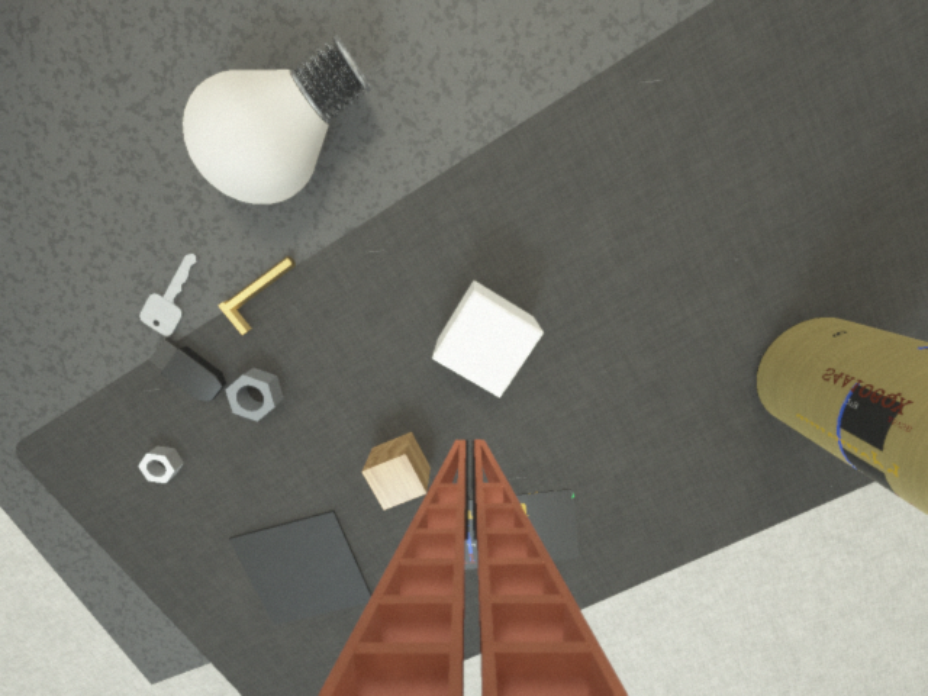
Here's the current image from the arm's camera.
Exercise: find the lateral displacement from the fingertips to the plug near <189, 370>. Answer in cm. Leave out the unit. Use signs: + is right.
-16.5
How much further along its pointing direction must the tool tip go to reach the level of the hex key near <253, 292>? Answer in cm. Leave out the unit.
14.4
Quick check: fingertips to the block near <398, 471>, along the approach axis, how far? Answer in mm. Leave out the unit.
123
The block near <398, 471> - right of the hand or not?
No.
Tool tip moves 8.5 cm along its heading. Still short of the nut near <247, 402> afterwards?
Yes.
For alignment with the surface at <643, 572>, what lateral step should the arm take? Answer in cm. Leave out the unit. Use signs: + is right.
12.0
